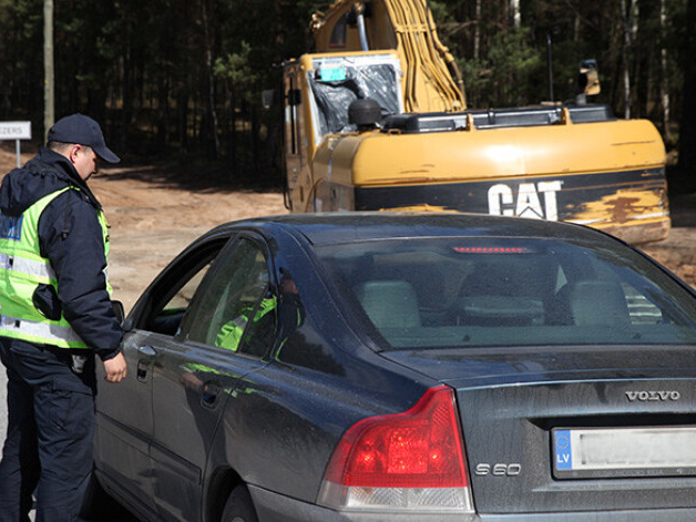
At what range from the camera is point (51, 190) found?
4.34m

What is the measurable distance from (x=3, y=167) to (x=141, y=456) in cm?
4446

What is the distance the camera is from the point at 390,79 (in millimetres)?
13901

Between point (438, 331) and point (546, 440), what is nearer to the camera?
point (546, 440)

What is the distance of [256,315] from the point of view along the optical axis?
385 cm

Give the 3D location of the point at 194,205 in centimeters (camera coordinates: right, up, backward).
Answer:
(-485, 175, -3523)

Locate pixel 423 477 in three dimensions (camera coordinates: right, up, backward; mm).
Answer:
(195, -554, -2862)

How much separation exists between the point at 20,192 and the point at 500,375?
227 centimetres

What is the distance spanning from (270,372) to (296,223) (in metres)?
0.85

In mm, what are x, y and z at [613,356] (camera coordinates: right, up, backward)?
(753, -270, -3167)

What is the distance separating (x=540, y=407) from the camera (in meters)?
2.90

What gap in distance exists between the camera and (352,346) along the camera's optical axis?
3281mm

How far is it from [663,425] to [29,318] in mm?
2515

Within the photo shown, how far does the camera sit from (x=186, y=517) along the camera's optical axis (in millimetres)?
3906

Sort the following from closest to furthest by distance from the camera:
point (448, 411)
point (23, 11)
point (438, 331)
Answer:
point (448, 411), point (438, 331), point (23, 11)

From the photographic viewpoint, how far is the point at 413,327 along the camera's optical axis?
3.53 metres

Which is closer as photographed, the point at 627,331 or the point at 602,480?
the point at 602,480

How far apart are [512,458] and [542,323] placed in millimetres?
803

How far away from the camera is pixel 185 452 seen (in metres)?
3.91

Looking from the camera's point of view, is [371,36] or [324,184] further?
[371,36]

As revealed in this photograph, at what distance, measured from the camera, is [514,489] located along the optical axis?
9.48 ft

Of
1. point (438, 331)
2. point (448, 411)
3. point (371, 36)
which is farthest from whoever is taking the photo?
point (371, 36)

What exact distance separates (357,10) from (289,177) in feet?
10.8
